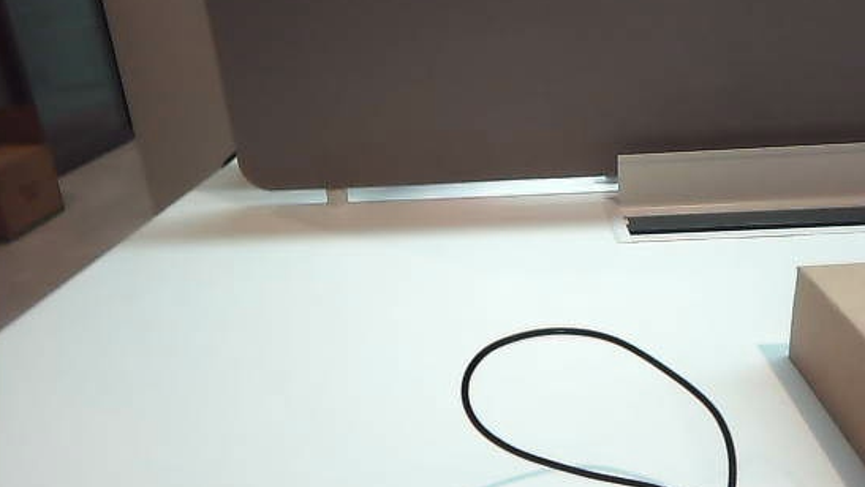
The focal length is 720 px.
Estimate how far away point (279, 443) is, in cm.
41.8
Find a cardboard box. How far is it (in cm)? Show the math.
Pixel: (21, 195)
Edge pixels: (22, 144), (22, 231)
Apparent size = 231 - 144 = 87 px
Real size ≈ 39.7 cm
Distance from the camera = focal length * real size / apparent size = 720 * 39.7 / 87 = 328.6 cm
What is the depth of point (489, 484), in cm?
37.6
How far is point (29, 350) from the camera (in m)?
0.544
